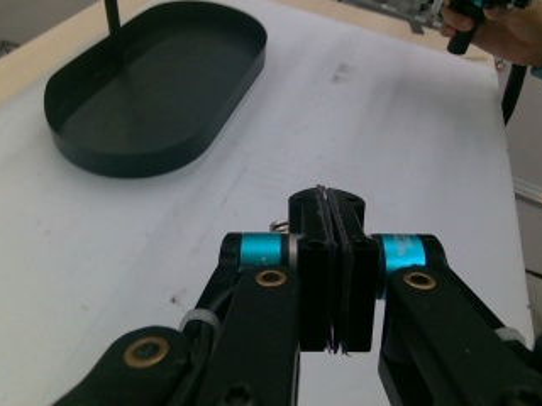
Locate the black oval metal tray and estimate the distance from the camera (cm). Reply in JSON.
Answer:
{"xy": [153, 80], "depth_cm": 40.8}

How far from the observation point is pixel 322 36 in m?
0.521

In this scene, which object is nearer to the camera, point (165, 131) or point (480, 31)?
point (165, 131)

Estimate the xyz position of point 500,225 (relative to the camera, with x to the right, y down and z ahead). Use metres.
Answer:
(0.218, 0.022, 0.338)

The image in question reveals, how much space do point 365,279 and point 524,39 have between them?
0.451 m

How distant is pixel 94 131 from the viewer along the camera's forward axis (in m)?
0.350

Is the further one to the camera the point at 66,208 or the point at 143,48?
the point at 143,48

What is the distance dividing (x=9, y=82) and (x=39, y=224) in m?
0.214

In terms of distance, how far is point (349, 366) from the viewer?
24.2 cm

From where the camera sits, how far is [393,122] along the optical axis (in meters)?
0.416

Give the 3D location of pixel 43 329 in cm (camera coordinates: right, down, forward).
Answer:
(-14.4, 8.0, 23.8)

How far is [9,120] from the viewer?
34.5cm

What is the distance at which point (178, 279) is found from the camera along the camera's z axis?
26.8cm

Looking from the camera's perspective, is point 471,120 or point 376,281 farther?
point 471,120

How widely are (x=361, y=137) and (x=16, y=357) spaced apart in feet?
1.119

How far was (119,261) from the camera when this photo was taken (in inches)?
10.69

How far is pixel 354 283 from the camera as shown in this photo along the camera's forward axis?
8.1 centimetres

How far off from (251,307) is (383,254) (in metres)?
0.036
